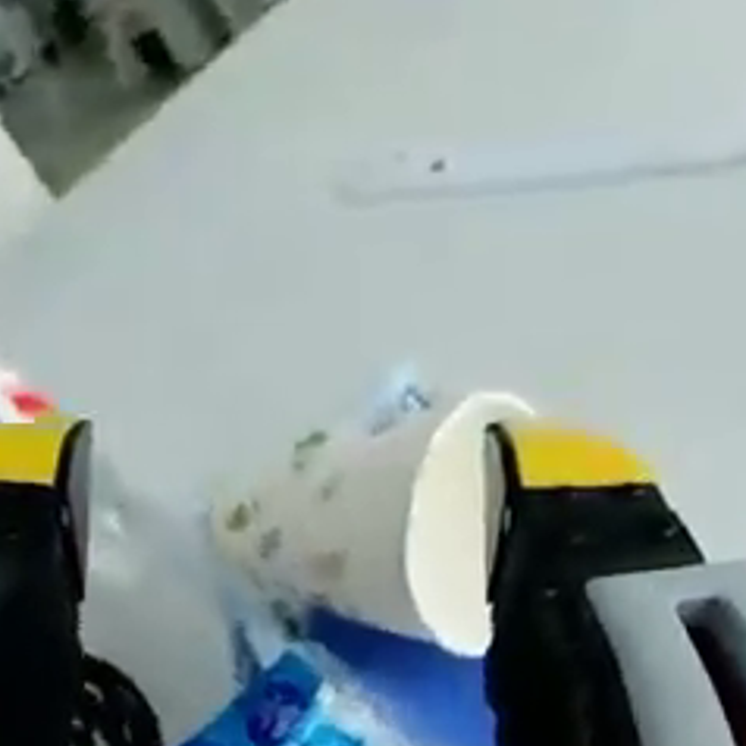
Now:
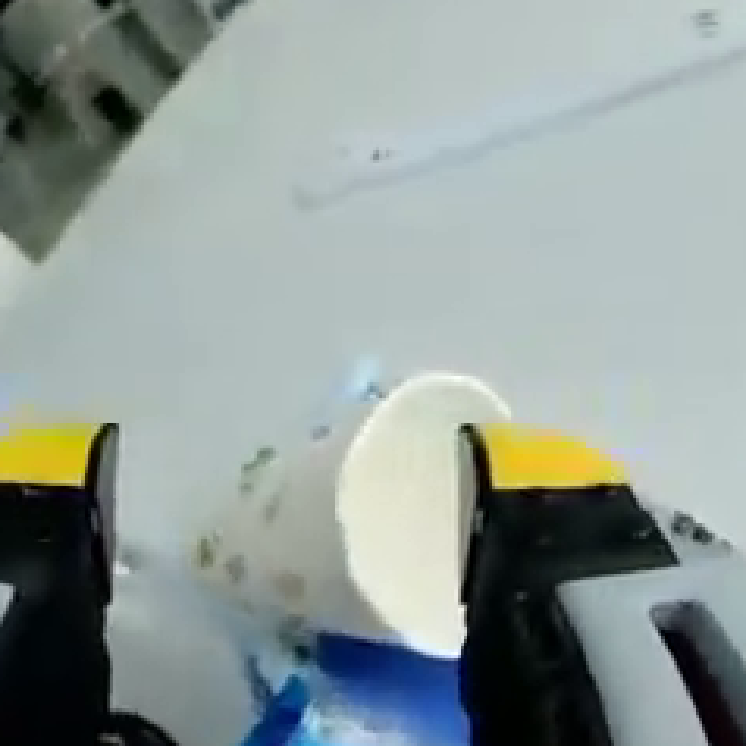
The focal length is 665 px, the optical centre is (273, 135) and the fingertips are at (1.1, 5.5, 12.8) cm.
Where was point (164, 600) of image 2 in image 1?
[163, 562]
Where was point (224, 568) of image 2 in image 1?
[257, 539]
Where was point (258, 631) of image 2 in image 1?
[255, 602]
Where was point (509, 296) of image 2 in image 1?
[549, 331]
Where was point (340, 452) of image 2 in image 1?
[416, 451]
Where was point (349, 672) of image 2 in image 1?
[361, 657]
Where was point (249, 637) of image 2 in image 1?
[241, 606]
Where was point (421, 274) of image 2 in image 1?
[463, 293]
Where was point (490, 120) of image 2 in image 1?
[548, 158]
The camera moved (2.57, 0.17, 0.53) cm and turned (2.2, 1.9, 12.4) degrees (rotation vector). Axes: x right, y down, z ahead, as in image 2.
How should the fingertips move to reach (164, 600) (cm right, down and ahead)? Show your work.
Match in image 1: (163, 562)
Lens distortion: too large to triangulate
Depth by eye ≈ 22.3 cm
Right of the camera ≈ -4.5 cm
Down from the camera ≈ 19.3 cm
From the fingertips = (right, down, depth) - fingertips = (-4.5, 19.3, 22.3) - (1.1, 5.5, 12.8) = (-5.6, 13.8, 9.5) cm
Is that point where the fingertips would close? no
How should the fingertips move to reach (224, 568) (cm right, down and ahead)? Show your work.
Match in image 1: (257, 539)
Lens distortion: too large to triangulate
Depth by eye ≈ 13.5 cm
Right of the camera ≈ -1.2 cm
Down from the camera ≈ 10.5 cm
From the fingertips = (right, down, depth) - fingertips = (-1.2, 10.5, 13.5) - (1.1, 5.5, 12.8) = (-2.3, 5.0, 0.7) cm
Is that point where the fingertips would close? no
